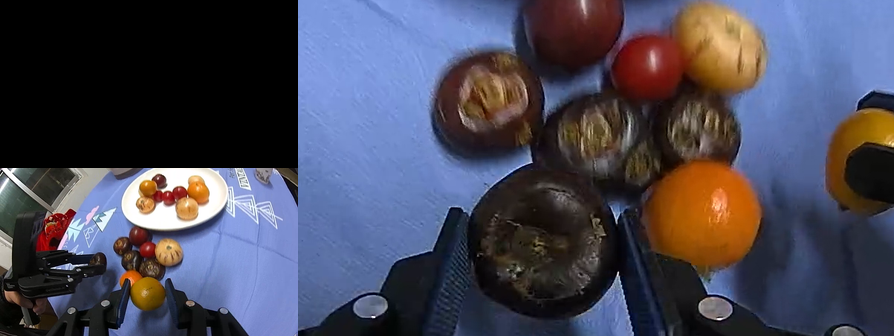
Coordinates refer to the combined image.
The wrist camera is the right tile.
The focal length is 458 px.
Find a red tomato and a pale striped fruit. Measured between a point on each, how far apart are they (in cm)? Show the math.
Red tomato: at (647, 66), depth ~ 17.7 cm
Pale striped fruit: at (721, 46), depth ~ 17.8 cm
Difference across the image ~ 3.4 cm
Depth difference = 17.8 - 17.7 = 0.1 cm
Total distance = sqrt(difference across the image**2 + depth difference**2) = sqrt(3.4**2 + 0.1**2) = 3.4 cm
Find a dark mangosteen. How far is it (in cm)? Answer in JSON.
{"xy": [542, 245], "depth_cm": 10.9}
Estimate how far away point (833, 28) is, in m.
0.246
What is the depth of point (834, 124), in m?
0.223
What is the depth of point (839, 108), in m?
0.227
